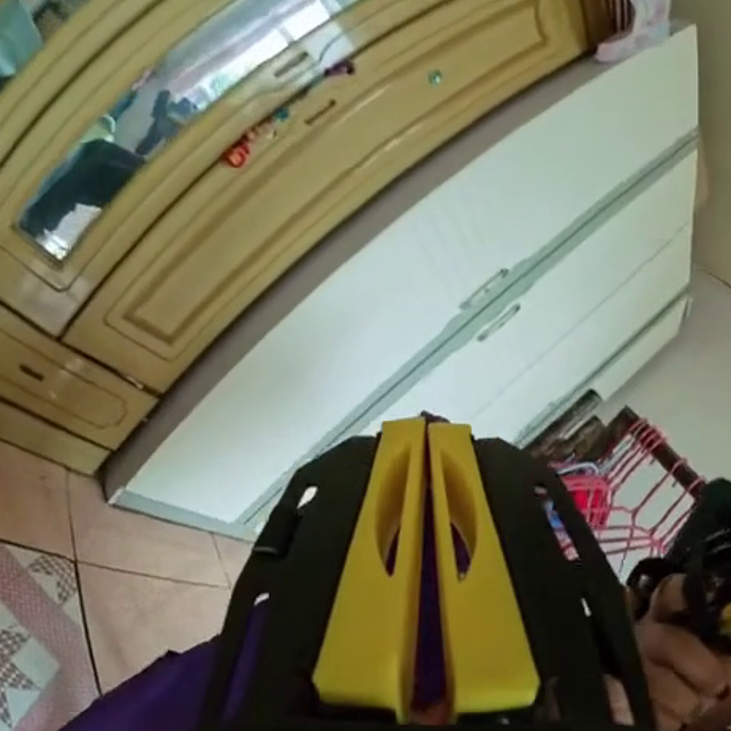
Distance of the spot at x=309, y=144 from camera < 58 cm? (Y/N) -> N
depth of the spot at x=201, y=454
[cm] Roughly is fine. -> ~153 cm
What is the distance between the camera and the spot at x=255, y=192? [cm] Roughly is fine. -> ~118 cm
